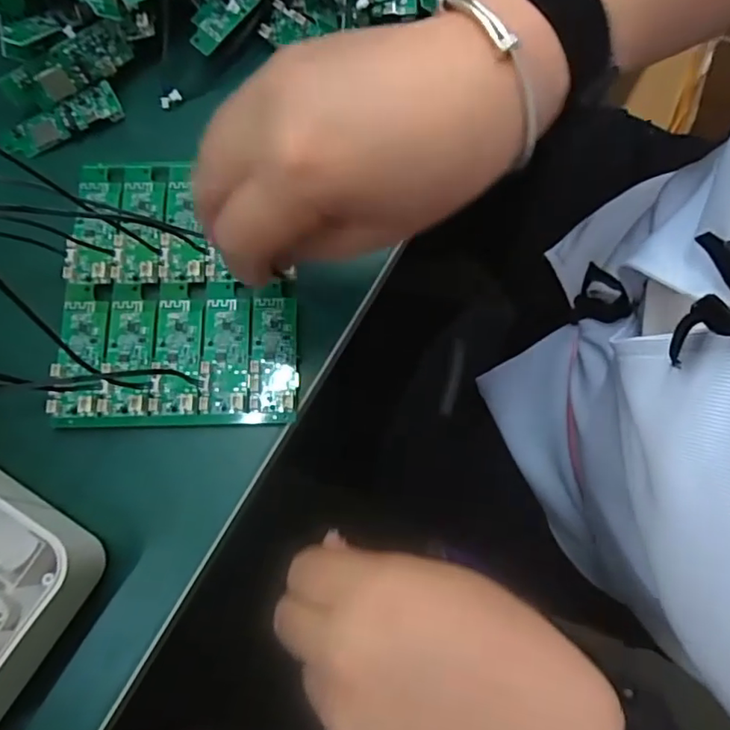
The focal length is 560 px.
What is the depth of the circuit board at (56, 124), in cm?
32.0
